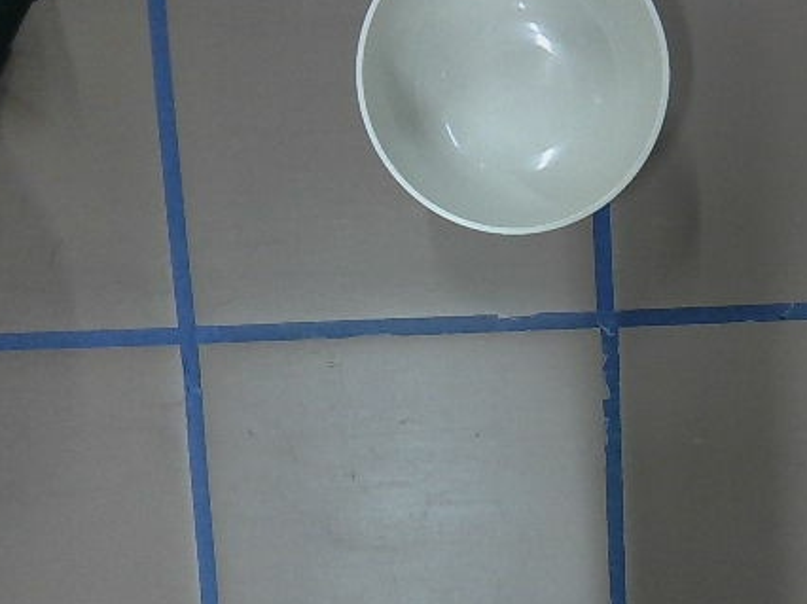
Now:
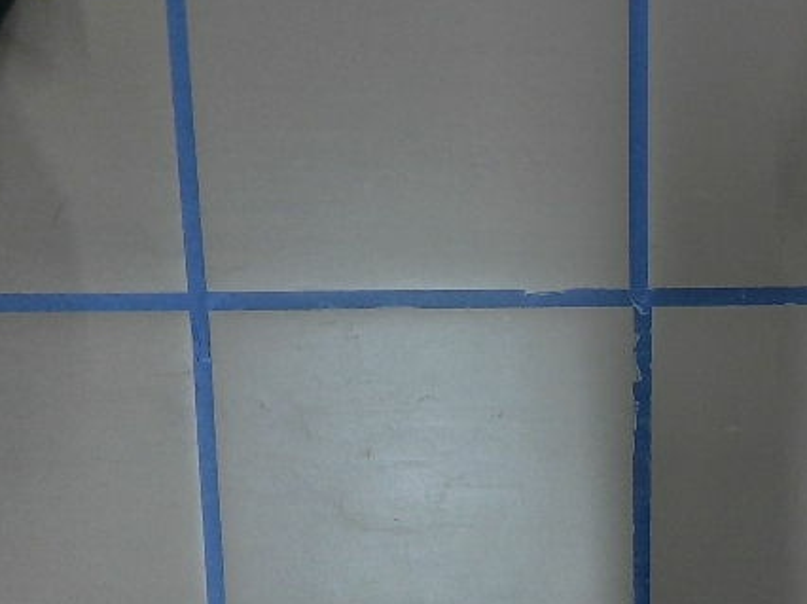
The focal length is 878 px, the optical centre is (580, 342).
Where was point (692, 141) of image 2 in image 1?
[650, 170]
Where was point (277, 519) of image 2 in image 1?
[268, 541]
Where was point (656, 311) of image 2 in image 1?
[622, 331]
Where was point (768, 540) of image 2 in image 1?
[737, 546]
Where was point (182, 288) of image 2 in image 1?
[173, 323]
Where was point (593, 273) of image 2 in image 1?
[562, 298]
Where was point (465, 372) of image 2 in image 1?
[443, 394]
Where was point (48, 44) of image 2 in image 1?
[41, 97]
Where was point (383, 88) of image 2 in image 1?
[358, 129]
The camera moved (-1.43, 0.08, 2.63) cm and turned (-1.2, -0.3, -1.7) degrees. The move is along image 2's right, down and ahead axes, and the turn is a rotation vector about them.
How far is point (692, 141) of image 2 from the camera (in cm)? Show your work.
In image 1: (650, 170)
Lens distortion: small
Corrected for the turn = (650, 170) rotated by (1.2, 0.3, 1.7) degrees = (660, 153)
Shift in x = 660 - 692 = -32 px
Pixels from centre = 660 - 580 = 80 px
Depth = (focal length * move right - pixels from centre * move ahead) / shift = (878 * (-1.43) - 80 * 2.63) / (-32) = (-1255.54 - 210.4) / (-32) = -1465.94 / (-32) = 45.8 cm
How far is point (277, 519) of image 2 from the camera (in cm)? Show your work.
In image 1: (268, 541)
Lens distortion: small
Corrected for the turn = (268, 541) rotated by (1.2, 0.3, 1.7) degrees = (269, 512)
Shift in x = 269 - 277 = -8 px, too small to triangulate
Estimated depth ~ 48.8 cm
